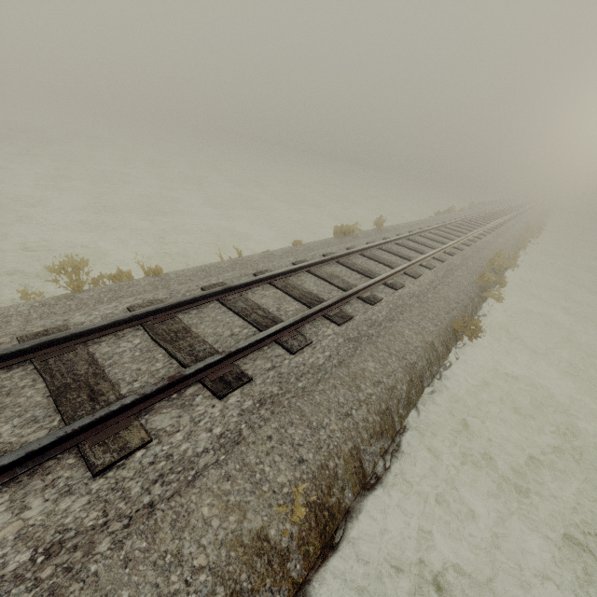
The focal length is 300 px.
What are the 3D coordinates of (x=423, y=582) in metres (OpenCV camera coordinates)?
(1.50, 3.39, 3.56)

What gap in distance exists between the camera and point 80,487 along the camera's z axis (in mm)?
2682

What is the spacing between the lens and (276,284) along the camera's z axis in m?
6.76

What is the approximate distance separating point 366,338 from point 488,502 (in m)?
3.14

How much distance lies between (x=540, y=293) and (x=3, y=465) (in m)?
18.3

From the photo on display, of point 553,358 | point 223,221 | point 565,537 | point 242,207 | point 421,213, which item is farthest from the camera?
point 421,213

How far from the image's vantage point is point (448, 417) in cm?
605

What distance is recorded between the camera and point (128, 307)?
16.4ft

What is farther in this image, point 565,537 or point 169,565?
point 565,537

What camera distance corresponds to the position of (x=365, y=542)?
3.70 meters

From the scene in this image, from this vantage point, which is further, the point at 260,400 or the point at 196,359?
the point at 196,359

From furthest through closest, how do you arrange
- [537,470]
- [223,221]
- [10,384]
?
[223,221] > [537,470] > [10,384]

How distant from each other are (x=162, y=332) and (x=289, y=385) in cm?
212

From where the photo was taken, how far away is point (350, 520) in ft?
11.9

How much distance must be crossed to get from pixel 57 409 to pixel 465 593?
516cm

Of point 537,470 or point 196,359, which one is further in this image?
point 537,470

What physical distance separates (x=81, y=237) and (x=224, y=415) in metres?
9.26

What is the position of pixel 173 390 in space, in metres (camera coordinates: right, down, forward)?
(-1.54, 1.13, 3.68)

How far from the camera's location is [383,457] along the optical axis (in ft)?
14.4

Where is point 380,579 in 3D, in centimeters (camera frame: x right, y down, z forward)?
(96, 329, 349)

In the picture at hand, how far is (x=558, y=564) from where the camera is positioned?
4.05 metres

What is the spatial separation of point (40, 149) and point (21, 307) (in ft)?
66.1
